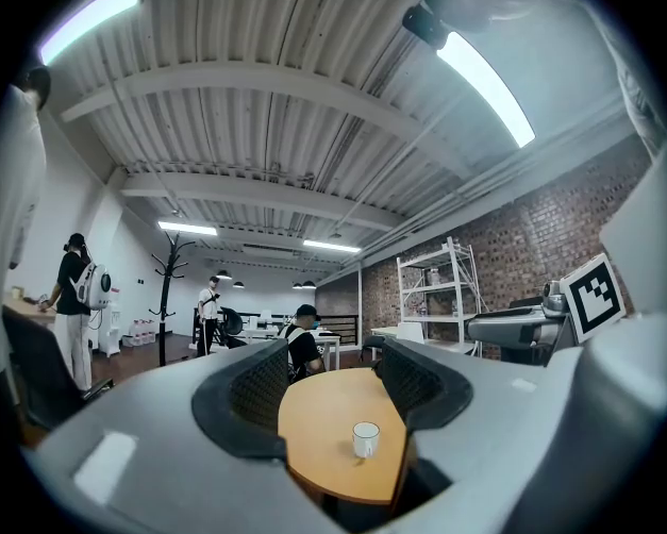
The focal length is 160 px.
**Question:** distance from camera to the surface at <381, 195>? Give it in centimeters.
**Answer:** Roughly 238.2 cm from the viewpoint.

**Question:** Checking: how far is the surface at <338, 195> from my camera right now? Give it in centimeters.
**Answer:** 244.1 cm, roughly.

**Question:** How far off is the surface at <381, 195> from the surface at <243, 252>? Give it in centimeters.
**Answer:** Estimated: 423.6 cm.

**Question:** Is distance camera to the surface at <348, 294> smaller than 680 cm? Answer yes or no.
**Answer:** Yes

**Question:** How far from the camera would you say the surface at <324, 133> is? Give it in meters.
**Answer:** 1.408 m from the camera.

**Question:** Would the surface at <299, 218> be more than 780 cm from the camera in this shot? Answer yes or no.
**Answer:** No

